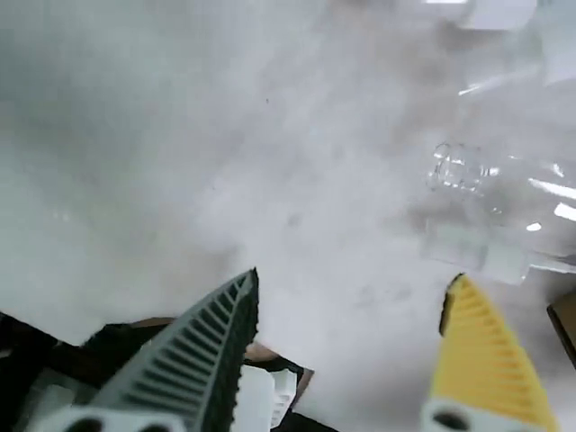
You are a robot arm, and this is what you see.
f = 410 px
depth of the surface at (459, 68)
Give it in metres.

0.144 m

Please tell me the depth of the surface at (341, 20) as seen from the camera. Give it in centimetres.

13.6 cm

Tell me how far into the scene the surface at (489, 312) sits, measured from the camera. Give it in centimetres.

10.7 cm

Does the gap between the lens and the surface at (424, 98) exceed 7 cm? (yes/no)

yes

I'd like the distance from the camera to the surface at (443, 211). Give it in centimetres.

18.2 cm

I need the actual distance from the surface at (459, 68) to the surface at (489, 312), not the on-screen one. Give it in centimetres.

8.6 cm

